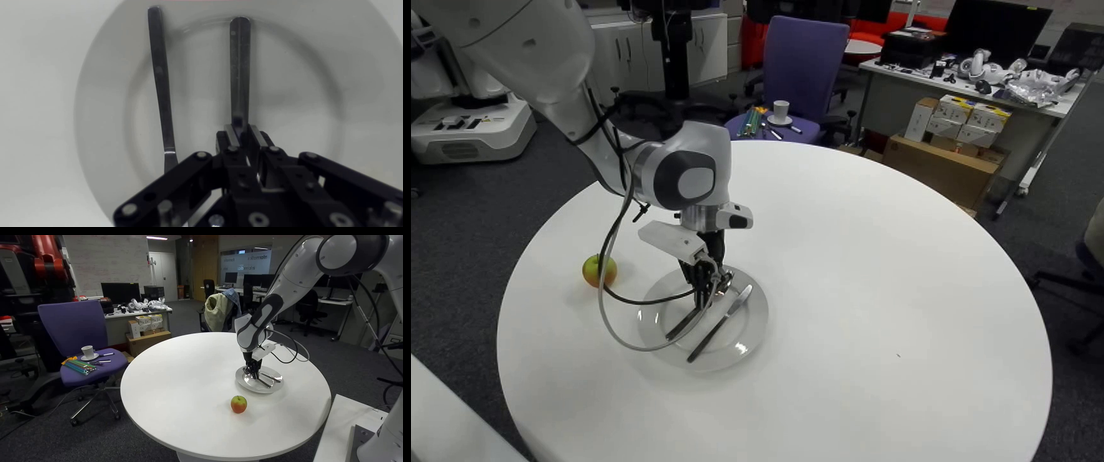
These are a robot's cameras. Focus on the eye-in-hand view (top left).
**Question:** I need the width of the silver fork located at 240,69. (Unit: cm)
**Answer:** 1.5 cm

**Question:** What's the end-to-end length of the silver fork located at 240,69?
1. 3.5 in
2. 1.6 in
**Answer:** 1.

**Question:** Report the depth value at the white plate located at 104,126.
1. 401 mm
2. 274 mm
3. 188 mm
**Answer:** 3.

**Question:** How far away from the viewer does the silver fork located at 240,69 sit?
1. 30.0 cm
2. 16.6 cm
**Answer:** 2.

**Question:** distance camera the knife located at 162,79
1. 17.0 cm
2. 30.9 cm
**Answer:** 1.

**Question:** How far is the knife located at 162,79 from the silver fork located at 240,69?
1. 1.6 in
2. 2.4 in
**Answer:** 2.

